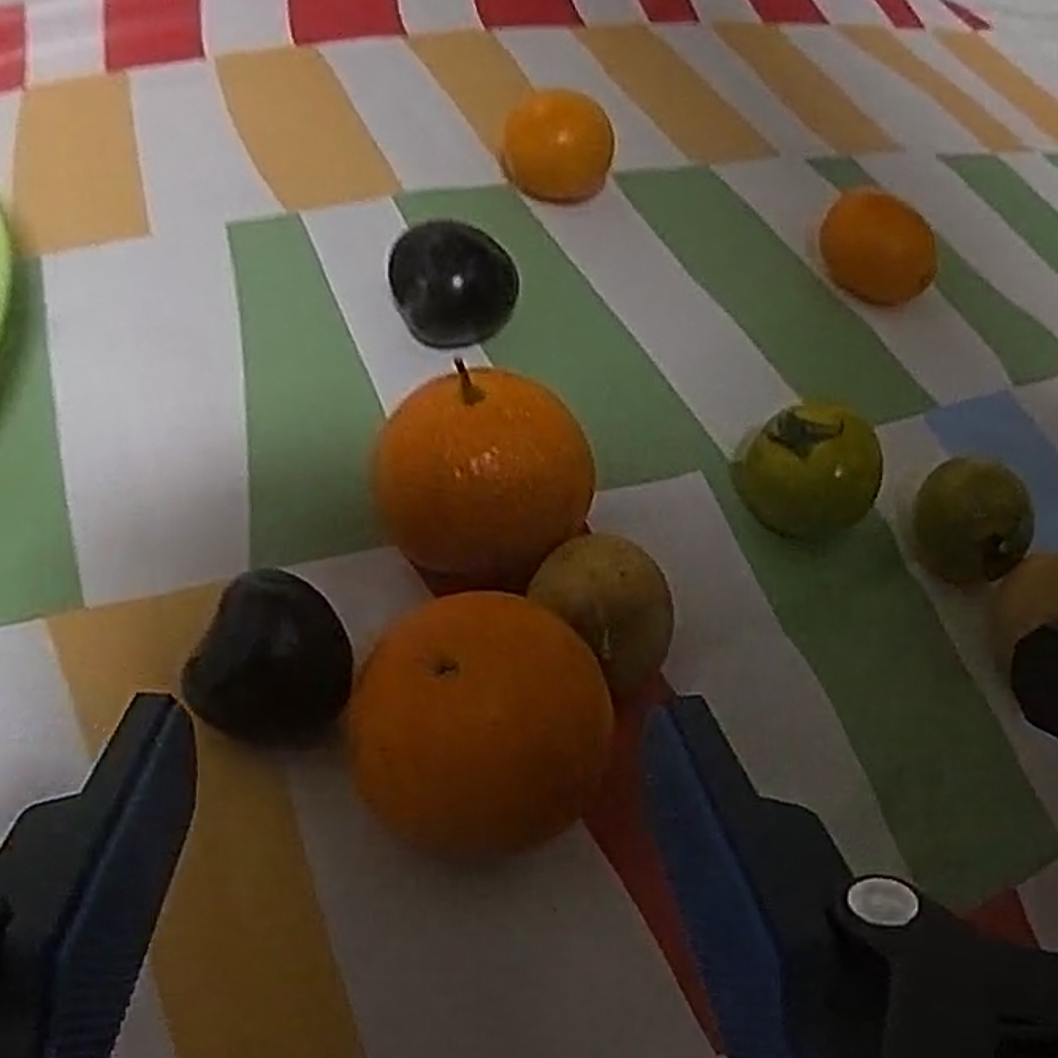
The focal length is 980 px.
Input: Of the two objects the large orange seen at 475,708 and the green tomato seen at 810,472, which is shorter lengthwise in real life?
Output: The green tomato.
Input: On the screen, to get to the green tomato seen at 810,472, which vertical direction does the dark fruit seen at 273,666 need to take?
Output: Up.
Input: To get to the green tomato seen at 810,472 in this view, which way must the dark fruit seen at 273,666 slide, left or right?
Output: Right.
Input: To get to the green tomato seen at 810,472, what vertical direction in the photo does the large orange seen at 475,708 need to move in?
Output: Up.
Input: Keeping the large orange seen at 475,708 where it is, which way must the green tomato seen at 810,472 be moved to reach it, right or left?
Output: Left.
